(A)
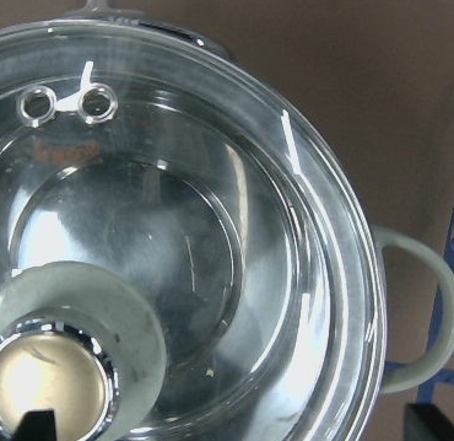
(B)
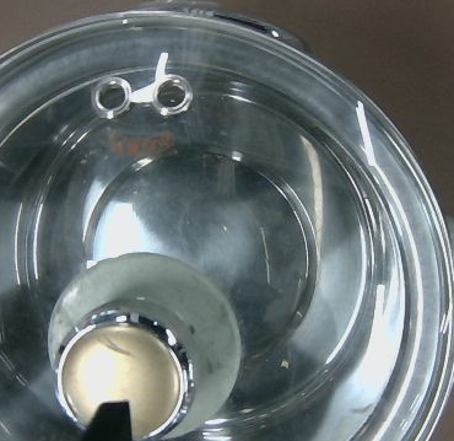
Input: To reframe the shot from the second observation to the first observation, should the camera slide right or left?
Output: right
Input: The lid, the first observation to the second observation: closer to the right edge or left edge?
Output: right edge
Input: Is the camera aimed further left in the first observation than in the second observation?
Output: no
